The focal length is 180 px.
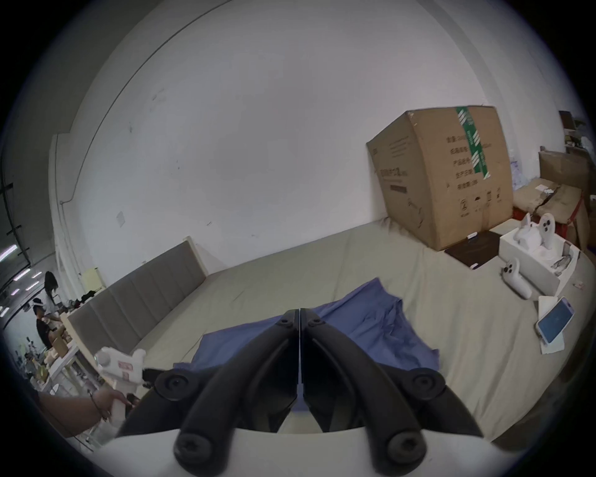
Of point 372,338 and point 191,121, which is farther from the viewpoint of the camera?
point 191,121

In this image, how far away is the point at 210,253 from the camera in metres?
1.373

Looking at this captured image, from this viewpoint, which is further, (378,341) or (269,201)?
(269,201)

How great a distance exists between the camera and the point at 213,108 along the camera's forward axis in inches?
39.12

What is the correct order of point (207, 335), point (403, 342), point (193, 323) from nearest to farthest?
point (403, 342) < point (207, 335) < point (193, 323)

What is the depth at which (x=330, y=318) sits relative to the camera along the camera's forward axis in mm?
448

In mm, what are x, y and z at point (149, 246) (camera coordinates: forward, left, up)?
(1474, 1613, -79)

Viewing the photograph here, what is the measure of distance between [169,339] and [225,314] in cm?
33.4

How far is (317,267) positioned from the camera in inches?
31.17

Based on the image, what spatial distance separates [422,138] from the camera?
411mm

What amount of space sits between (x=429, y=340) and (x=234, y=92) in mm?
1626

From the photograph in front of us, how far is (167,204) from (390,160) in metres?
1.712

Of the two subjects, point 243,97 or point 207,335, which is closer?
point 207,335

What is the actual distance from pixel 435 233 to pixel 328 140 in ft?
2.740

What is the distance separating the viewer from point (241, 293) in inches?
32.22

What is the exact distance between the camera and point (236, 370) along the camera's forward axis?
52 millimetres

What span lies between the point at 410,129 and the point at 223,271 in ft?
4.840

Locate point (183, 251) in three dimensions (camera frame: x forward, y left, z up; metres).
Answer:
(1.229, 0.924, -0.104)

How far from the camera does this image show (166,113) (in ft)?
3.352

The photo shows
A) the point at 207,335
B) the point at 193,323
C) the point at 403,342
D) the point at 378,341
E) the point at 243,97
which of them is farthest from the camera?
the point at 243,97

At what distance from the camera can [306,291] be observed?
0.641 metres

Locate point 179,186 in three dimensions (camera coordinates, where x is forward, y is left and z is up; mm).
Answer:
(1221, 986, 437)

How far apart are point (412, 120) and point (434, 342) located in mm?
614
